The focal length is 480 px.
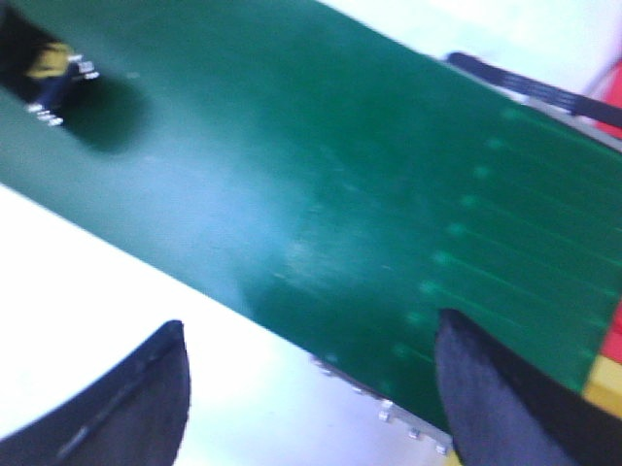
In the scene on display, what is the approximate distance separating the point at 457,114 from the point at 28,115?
0.194 metres

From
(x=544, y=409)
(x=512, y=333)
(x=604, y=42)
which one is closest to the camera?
(x=544, y=409)

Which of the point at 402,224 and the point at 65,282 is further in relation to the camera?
the point at 65,282

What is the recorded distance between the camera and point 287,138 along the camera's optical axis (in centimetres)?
21.8

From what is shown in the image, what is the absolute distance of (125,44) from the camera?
22.1 centimetres

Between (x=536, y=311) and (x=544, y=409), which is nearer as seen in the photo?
(x=544, y=409)

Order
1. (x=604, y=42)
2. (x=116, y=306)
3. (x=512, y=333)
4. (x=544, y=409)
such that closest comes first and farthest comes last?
1. (x=544, y=409)
2. (x=512, y=333)
3. (x=116, y=306)
4. (x=604, y=42)

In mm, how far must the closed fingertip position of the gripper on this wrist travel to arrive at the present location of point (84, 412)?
56

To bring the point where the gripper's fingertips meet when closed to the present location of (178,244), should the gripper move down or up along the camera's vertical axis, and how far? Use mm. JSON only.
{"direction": "up", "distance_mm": 22}

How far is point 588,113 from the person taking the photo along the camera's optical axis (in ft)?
0.767

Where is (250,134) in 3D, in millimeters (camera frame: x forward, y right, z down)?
(218, -26, -40)

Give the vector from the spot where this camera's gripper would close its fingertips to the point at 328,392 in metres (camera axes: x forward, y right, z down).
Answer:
(0.158, 0.008, 0.066)

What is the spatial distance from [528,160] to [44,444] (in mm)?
214

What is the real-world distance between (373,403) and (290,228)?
12.7cm

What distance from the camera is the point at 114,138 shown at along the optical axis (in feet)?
0.707

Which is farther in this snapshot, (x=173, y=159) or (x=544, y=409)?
(x=173, y=159)

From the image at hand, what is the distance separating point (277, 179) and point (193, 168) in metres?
0.038

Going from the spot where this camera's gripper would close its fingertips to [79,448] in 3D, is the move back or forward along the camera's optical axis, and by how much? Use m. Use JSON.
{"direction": "back", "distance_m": 0.051}

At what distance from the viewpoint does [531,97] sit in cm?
22.7

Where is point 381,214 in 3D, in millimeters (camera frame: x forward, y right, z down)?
(216, 33, -3)

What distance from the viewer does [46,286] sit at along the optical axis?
0.278 metres

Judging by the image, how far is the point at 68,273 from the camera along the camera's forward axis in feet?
0.916

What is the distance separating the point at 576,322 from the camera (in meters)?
0.212

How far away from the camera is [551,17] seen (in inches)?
12.15

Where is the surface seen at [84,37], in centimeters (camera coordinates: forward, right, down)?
(22.2, -10.3, -8.5)

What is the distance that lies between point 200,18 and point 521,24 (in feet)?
0.675

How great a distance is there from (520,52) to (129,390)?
0.308m
